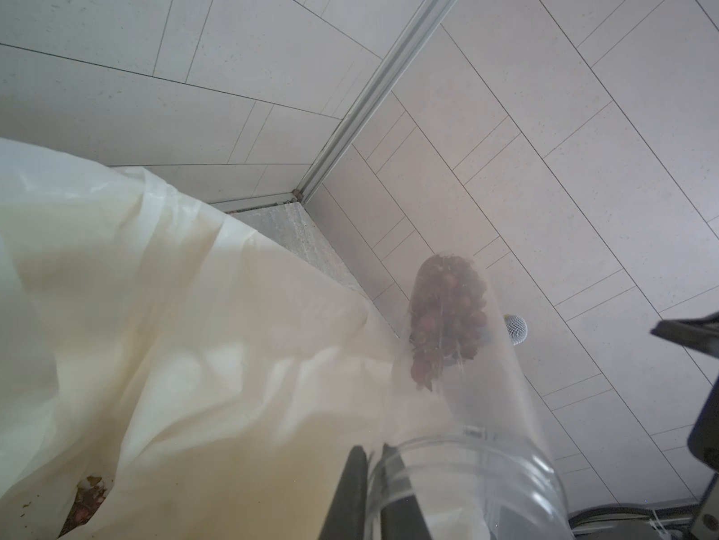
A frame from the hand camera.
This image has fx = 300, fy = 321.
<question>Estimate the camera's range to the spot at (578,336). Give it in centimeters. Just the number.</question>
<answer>58.2</answer>
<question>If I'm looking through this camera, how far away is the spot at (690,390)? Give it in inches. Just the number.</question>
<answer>20.3</answer>
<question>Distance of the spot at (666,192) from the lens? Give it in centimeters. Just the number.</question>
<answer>46.9</answer>
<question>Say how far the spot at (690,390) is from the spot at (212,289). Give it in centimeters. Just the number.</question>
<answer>79.9</answer>
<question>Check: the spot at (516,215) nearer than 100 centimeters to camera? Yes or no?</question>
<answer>Yes</answer>
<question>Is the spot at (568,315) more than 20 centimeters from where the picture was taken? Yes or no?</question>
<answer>Yes</answer>
